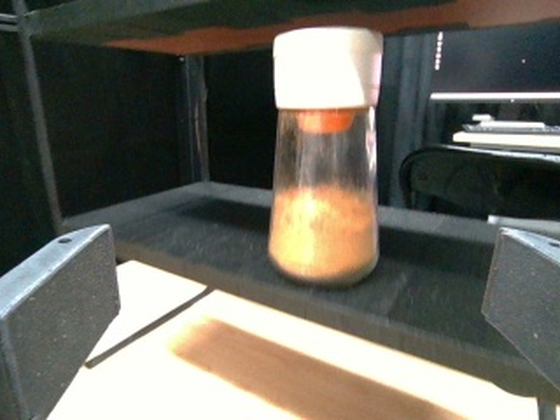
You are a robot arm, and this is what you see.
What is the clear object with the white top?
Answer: It is a shaker or jar partly filled with an orange-brown powder.
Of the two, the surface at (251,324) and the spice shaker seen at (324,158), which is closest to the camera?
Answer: the spice shaker seen at (324,158)
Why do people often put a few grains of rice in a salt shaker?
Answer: The rice absorbs moisture and helps keep the salt from clumping.
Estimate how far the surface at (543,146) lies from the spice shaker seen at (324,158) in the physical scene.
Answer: 1301 mm
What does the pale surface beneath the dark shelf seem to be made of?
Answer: Light-coloured wood
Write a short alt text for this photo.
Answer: A white-capped jar of powder stands on a dark shelf between the two fingers of a gripper.
